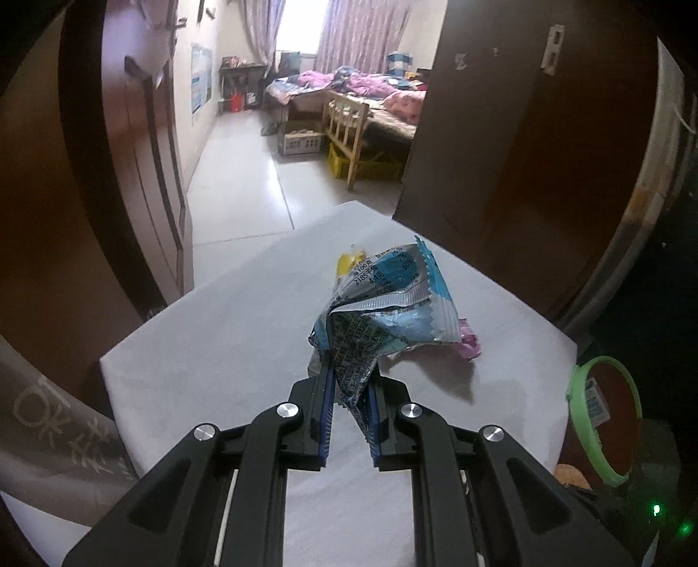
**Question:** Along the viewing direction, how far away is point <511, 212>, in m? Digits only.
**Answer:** 0.498

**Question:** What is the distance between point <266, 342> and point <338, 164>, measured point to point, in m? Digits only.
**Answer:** 1.526

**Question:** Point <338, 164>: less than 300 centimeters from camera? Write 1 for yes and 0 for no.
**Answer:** 1

